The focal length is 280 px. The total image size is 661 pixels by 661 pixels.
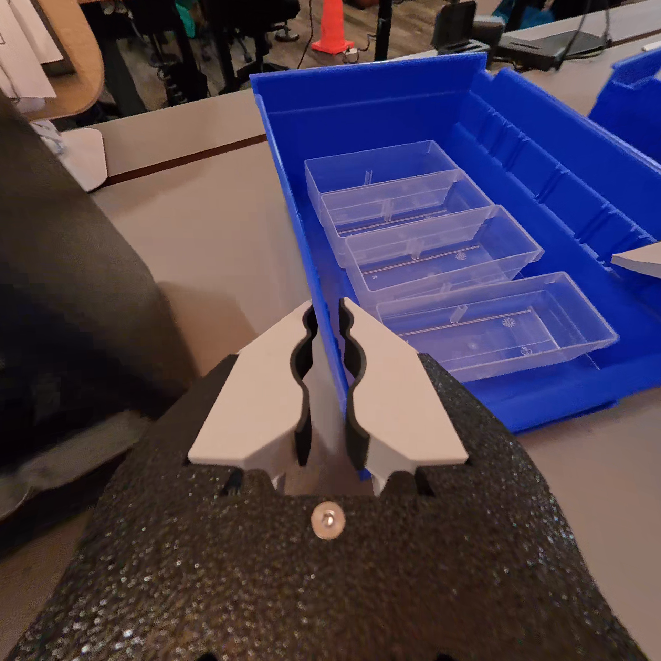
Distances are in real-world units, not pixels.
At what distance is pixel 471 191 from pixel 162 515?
0.305m

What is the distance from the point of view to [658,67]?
29.6cm

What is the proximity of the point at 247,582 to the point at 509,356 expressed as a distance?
21.6 centimetres

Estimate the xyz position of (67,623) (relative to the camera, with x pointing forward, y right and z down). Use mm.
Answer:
(41, -39, 43)

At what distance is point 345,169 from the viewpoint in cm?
28.1

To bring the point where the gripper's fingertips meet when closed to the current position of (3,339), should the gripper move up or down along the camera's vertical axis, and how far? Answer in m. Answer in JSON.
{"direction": "down", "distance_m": 0.017}

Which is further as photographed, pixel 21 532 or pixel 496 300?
pixel 496 300

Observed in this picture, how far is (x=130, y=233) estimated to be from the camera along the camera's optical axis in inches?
11.38

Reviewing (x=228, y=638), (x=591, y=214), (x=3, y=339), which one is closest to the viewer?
(x=228, y=638)

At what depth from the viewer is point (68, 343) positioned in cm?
8.8

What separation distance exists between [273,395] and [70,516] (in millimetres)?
184

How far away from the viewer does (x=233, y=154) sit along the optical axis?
0.366 meters

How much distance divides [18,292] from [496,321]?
0.257 meters

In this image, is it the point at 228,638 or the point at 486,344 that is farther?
the point at 486,344

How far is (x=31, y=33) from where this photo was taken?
22.0 cm

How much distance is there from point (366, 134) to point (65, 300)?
0.287 metres

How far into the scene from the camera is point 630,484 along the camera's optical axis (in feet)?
0.547

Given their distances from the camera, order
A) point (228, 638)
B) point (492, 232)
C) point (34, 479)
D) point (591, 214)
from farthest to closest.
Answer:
point (492, 232), point (591, 214), point (34, 479), point (228, 638)

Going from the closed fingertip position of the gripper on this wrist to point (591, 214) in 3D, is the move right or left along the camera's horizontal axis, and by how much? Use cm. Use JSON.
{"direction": "right", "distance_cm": 17.6}

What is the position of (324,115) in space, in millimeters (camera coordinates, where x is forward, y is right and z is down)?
(253, -5, -196)

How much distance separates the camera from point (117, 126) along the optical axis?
1.342 feet

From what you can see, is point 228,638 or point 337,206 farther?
point 337,206

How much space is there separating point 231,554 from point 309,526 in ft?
0.044

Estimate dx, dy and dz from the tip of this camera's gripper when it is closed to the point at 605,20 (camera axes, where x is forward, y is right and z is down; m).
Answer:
(0.502, 0.648, -0.718)

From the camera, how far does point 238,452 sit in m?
0.065

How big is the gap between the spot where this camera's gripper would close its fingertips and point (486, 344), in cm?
13.2

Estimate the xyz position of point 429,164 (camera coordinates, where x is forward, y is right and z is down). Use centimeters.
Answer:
(29.6, 10.6, -17.7)
